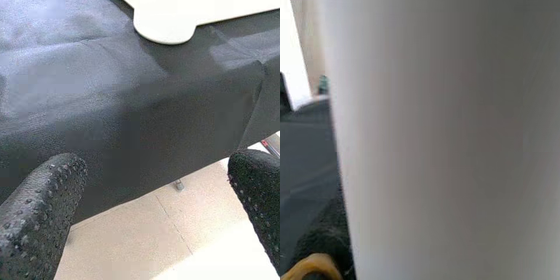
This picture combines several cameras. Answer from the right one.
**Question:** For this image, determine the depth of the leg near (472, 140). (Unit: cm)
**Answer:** 4.5

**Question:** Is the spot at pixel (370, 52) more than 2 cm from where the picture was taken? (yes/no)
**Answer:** Yes.

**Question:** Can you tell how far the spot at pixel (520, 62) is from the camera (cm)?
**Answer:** 4.0

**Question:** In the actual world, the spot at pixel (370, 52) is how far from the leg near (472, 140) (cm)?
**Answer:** 2.0

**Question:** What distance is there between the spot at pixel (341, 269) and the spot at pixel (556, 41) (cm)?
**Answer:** 5.7

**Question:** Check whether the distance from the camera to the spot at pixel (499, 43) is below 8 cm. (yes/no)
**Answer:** Yes.

